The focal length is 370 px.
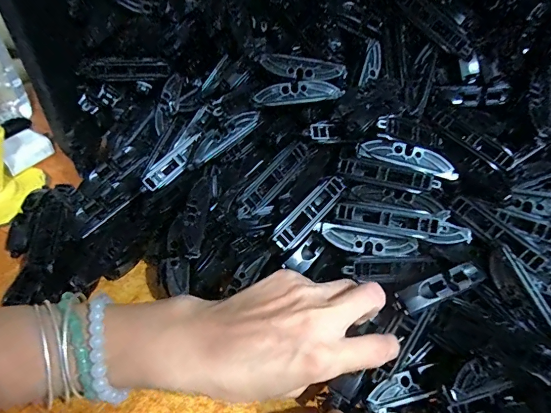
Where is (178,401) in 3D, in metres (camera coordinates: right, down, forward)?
(-0.068, 0.137, 0.263)

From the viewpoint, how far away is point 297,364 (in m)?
0.196

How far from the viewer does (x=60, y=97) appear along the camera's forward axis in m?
0.374

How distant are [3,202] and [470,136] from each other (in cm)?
44.7

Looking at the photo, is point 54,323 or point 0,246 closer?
point 54,323

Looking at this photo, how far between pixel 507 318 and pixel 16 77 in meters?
0.564

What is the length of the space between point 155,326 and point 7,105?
1.355ft

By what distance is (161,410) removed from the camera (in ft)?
0.844

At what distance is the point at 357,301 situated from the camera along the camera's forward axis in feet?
0.712

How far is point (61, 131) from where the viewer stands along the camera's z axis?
1.251ft

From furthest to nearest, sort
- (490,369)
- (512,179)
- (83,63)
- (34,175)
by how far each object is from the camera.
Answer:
(34,175) > (83,63) > (512,179) > (490,369)

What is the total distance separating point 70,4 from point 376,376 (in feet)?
1.356

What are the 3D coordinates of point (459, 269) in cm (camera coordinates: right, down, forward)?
(12.9, 4.4, 26.2)

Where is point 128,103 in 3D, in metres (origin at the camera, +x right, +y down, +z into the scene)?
(-0.148, -0.104, 0.376)

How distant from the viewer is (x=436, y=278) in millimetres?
256

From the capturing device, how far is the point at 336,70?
1.093 ft

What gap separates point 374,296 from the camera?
221 mm

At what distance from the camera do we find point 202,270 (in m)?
0.293

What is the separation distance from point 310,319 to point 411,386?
105mm

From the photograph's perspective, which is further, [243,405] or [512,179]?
[512,179]

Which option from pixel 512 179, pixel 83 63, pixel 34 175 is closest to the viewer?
pixel 512 179

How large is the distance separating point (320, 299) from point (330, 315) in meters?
0.012

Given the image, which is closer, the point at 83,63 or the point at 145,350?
the point at 145,350
